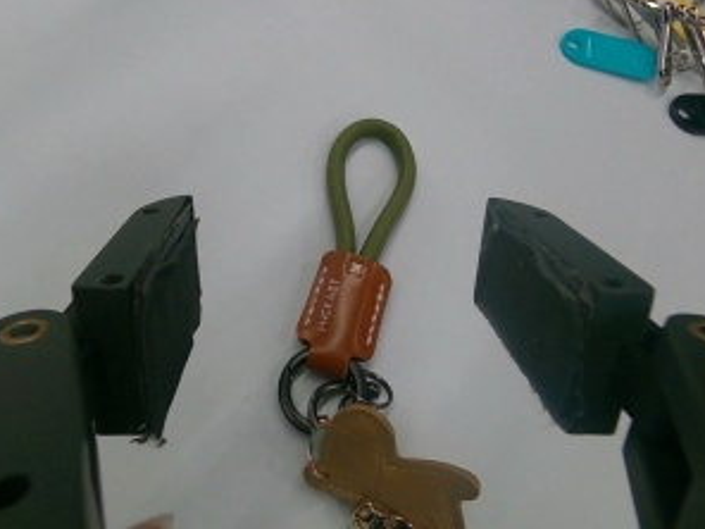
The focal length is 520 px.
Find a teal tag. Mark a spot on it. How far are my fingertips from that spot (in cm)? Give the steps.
Where the fingertips would meet: at (330, 221), depth ≈ 10.8 cm
Teal tag: at (613, 55), depth ≈ 24.1 cm
Ahead = object depth - fingertip depth = 24.1 - 10.8 = 13.3 cm
Right of the fingertips ≈ 13.9 cm
Down from the fingertips ≈ -8.3 cm
Straight-line distance = sqrt(ahead^2 + right^2 + down^2) = sqrt(13.3^2 + 13.9^2 + (-8.3)^2) = 21.0 cm
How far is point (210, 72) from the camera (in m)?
0.219
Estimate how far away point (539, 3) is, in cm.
25.7
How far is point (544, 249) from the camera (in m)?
0.088
